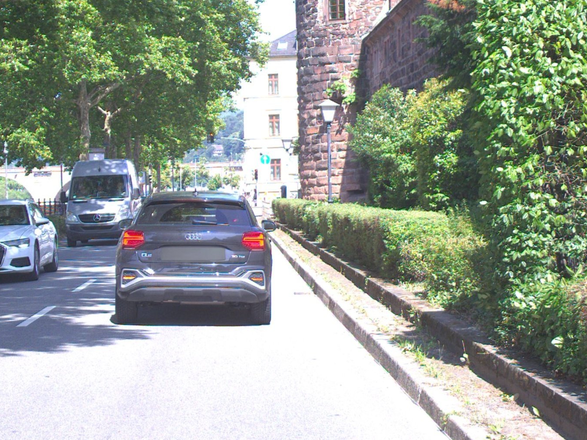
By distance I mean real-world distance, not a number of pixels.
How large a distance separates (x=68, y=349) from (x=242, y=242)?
9.09 feet

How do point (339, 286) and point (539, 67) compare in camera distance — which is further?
point (339, 286)

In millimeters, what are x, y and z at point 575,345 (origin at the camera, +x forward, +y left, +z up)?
(8898, -1673, -739)

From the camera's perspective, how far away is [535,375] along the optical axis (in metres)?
9.33

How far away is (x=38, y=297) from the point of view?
21.2m

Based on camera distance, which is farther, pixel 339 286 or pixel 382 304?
pixel 339 286

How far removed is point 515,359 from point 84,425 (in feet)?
9.71

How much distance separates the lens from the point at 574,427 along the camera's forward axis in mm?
8258

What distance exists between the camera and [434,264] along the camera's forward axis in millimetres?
17927

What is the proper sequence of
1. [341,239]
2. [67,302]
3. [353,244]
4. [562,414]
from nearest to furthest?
[562,414]
[67,302]
[353,244]
[341,239]

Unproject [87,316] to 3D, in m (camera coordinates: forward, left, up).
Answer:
(17.81, 2.48, -1.15)

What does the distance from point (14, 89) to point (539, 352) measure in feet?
218

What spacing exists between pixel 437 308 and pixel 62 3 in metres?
43.5

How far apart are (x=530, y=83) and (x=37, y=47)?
2359 inches

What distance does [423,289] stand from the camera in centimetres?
1733

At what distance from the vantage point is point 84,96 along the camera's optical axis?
237 feet

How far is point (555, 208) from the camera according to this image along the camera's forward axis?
10586mm

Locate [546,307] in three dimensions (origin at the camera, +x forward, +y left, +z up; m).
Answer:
(9.64, -1.63, -0.56)

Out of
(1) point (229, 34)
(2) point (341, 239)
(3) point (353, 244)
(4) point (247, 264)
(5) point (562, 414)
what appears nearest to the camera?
(5) point (562, 414)

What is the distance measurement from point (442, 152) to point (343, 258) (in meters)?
14.6

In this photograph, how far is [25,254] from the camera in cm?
2586

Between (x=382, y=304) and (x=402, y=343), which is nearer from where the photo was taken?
(x=402, y=343)

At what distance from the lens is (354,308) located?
1755 centimetres
